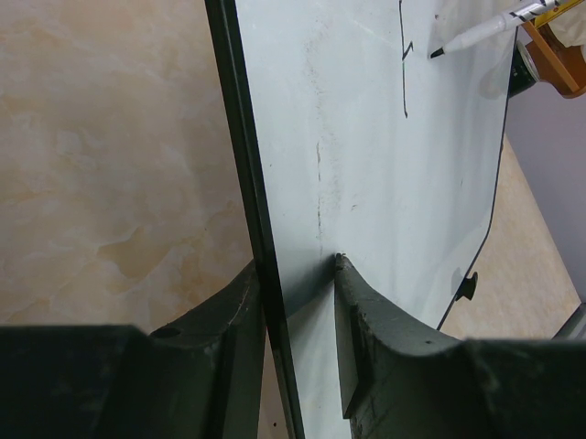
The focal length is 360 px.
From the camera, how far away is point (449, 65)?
227 millimetres

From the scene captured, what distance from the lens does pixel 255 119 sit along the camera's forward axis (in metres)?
0.10

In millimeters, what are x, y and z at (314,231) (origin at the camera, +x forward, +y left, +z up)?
(130, -6, -4)

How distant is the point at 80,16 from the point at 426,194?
0.878ft

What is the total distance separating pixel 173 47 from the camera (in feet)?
0.95

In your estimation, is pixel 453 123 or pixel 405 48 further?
pixel 453 123

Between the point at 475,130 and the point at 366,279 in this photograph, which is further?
the point at 475,130

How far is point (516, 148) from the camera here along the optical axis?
2.568ft

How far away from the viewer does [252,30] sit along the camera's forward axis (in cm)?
9.2

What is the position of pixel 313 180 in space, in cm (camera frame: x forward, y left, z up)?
(12.5, -0.6, 1.4)

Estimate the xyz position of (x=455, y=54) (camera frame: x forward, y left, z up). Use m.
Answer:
(0.232, -0.103, 0.109)

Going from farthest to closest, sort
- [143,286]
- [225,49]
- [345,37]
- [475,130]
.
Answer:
[475,130] → [143,286] → [345,37] → [225,49]

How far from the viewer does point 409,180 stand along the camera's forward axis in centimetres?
20.3

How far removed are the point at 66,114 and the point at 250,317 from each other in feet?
0.67

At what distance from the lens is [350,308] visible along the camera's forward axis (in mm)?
96

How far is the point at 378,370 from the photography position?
6.5 centimetres

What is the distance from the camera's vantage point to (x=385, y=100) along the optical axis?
16.3 cm

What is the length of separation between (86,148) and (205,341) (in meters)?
0.20

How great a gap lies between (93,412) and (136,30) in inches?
12.20

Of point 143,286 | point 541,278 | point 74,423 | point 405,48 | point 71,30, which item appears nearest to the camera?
point 74,423

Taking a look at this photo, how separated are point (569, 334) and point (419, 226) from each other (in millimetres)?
560

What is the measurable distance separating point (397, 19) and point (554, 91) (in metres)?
0.76
